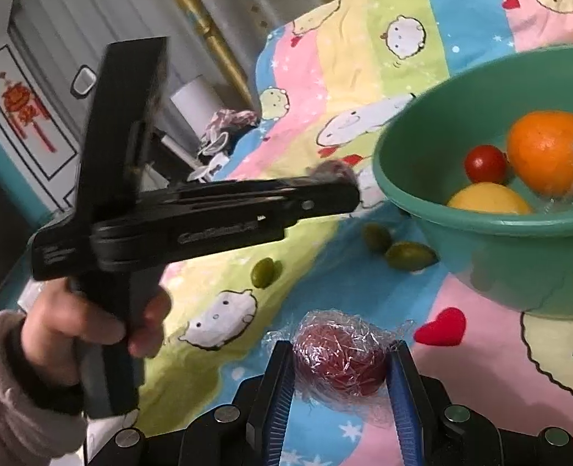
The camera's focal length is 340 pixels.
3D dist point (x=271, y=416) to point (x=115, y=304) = 10.4 cm
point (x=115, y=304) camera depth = 14.7 cm
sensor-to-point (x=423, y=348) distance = 15.2 cm
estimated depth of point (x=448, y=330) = 15.1 cm
